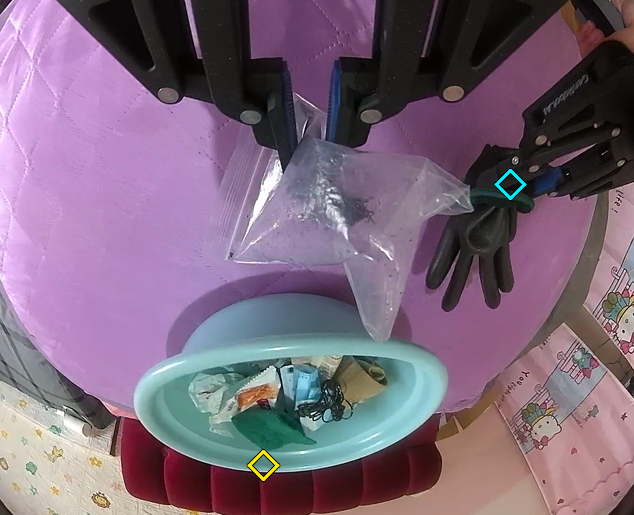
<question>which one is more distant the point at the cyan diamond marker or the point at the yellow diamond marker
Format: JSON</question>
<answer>{"value": "point at the yellow diamond marker"}</answer>
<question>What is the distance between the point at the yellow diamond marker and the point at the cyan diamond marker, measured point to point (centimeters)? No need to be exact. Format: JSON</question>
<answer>{"value_cm": 38}</answer>
